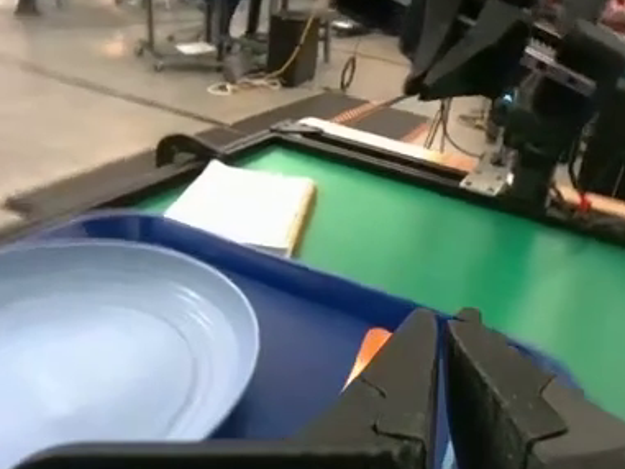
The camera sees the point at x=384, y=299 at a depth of 44.6 centimetres.
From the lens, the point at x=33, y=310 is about 41.7 centimetres away.
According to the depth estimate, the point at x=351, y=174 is 77.3 centimetres from the camera.
